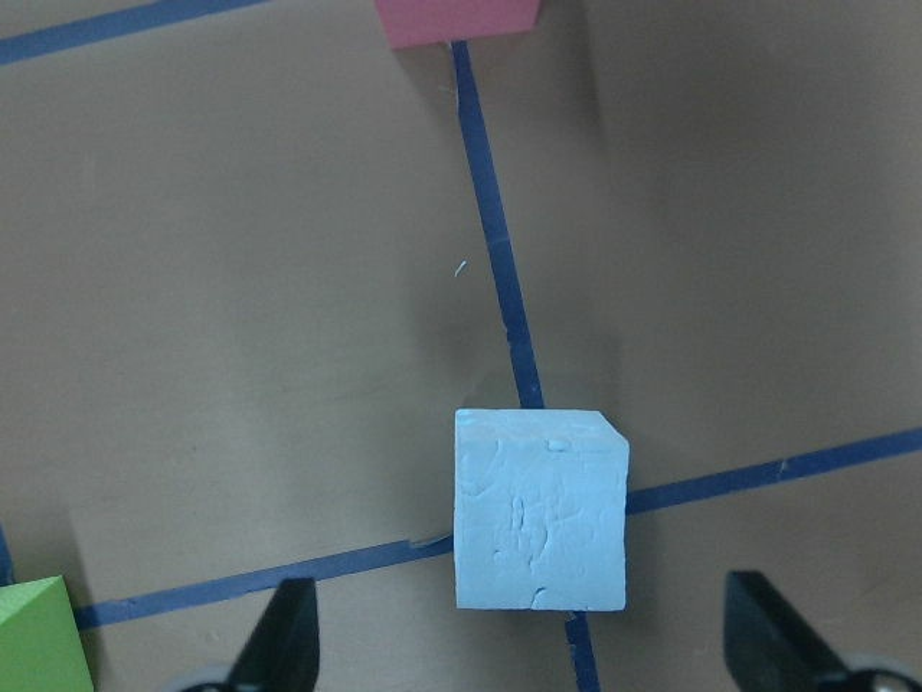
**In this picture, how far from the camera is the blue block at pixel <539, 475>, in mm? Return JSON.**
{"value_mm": 225}

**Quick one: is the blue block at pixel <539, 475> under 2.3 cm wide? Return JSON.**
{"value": false}

